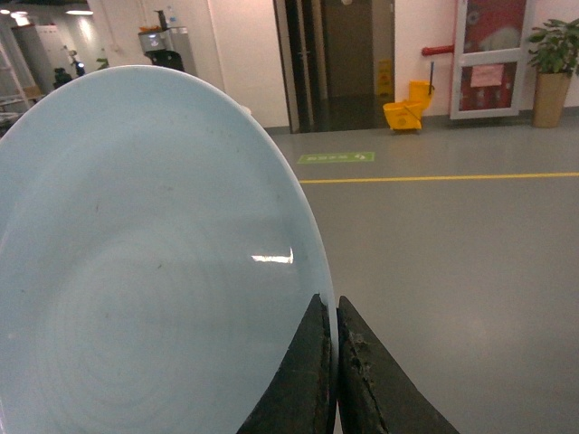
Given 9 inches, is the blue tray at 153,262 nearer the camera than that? Yes.
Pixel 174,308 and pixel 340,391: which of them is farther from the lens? I think pixel 174,308.
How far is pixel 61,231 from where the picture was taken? 6.2 inches from the camera.
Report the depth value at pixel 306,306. Approximately 4.6 inches.
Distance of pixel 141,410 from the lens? Pixel 141,410 sits about 5.0 inches away.
